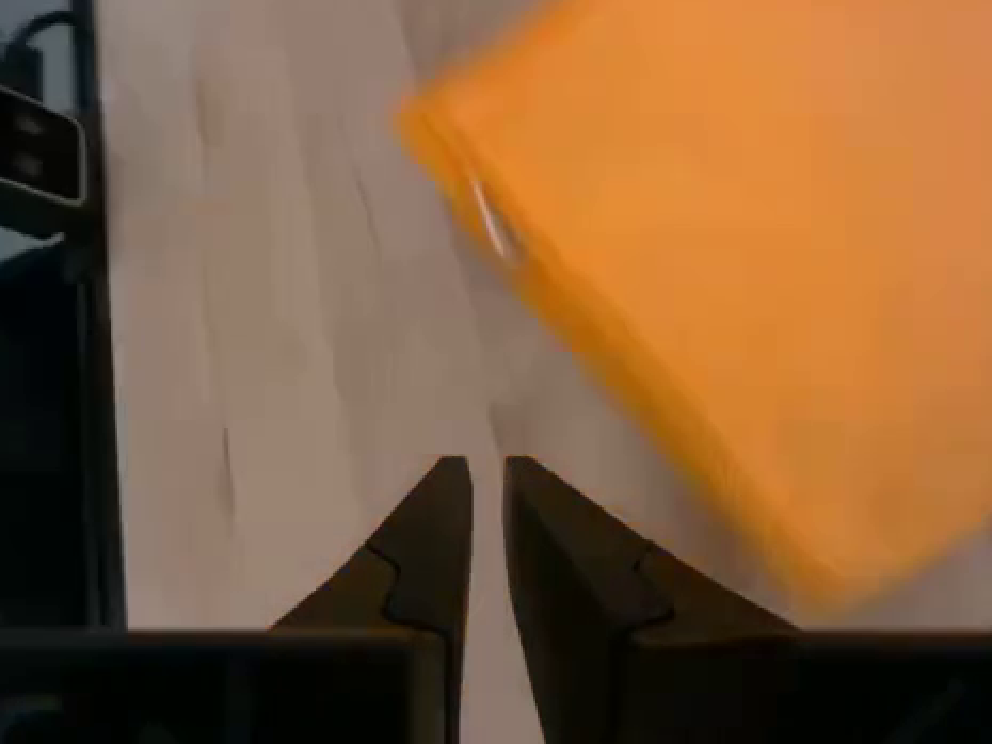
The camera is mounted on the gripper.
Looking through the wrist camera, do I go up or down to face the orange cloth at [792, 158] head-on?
Up
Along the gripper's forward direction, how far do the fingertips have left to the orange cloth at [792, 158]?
0.058 m
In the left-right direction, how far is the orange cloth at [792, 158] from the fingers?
0.066 m to the right
